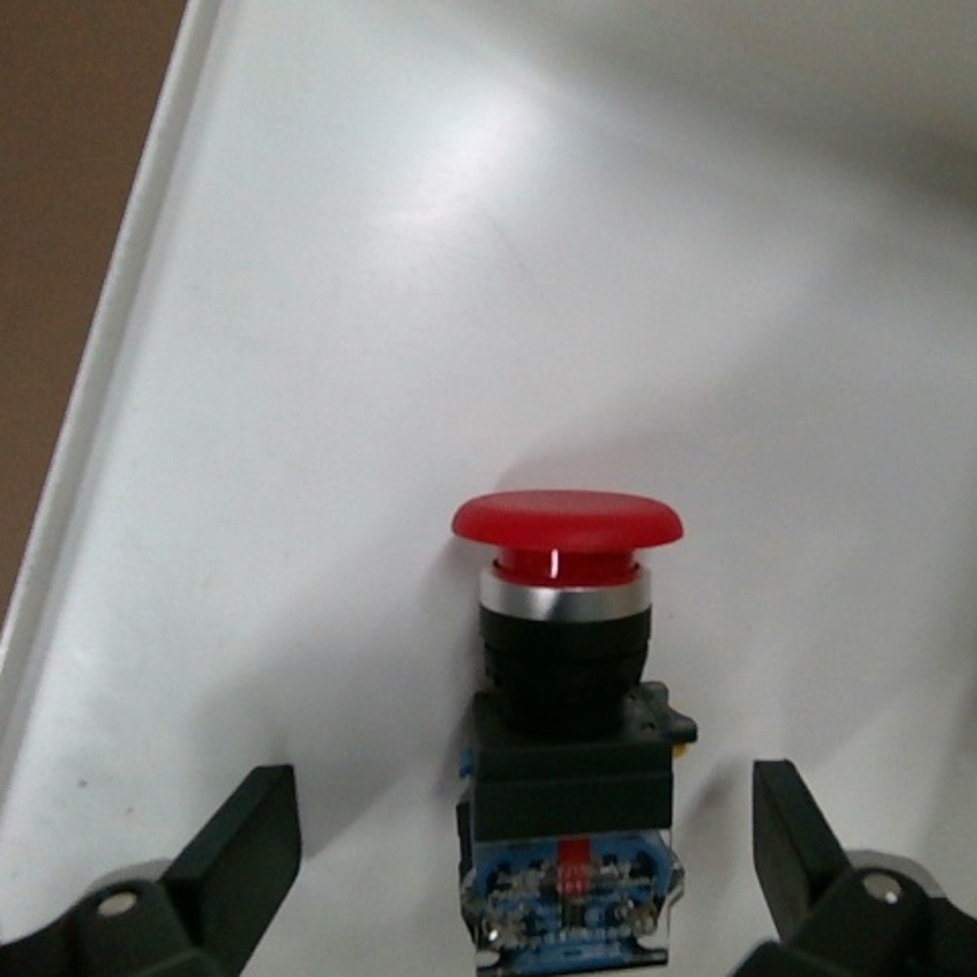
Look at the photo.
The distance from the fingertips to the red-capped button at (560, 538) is 2.7 in.
